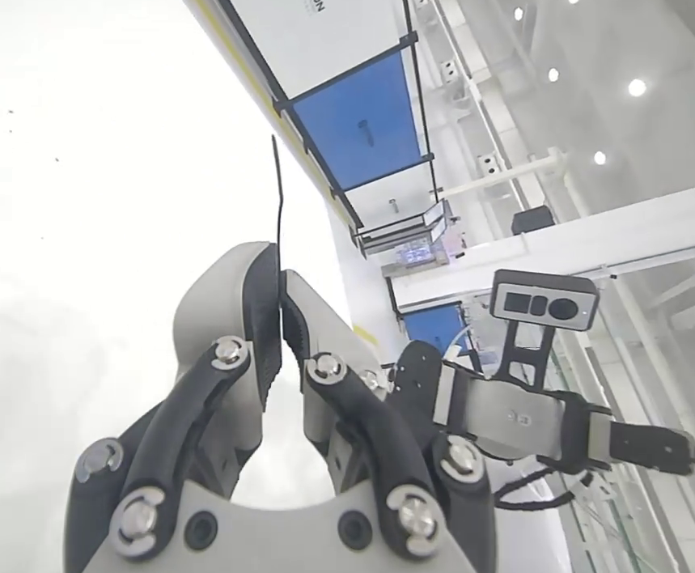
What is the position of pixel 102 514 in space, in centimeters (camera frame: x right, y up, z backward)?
(-4.3, -4.0, -5.9)

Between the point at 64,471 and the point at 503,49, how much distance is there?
630.7 centimetres

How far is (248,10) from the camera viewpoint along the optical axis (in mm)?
1947

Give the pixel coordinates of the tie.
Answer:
(280, 214)

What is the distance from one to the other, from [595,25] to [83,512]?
17.213 feet

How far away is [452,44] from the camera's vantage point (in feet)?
16.561

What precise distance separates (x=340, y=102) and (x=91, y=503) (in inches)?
116.99

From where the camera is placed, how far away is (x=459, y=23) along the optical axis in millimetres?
5163

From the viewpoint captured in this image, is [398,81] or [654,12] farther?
[654,12]

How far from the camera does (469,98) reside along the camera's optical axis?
16.621ft

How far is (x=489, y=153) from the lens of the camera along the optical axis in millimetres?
5125

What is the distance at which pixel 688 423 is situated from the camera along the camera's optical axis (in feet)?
14.228

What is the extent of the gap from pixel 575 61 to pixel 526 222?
1883 mm

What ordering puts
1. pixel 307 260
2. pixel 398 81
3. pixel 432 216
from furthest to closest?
pixel 432 216, pixel 398 81, pixel 307 260

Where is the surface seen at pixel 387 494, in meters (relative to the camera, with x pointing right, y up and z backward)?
(0.006, -0.034, -0.065)

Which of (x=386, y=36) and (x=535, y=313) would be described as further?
(x=386, y=36)

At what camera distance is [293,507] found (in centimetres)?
35.1

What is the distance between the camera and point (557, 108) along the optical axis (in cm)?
477.9
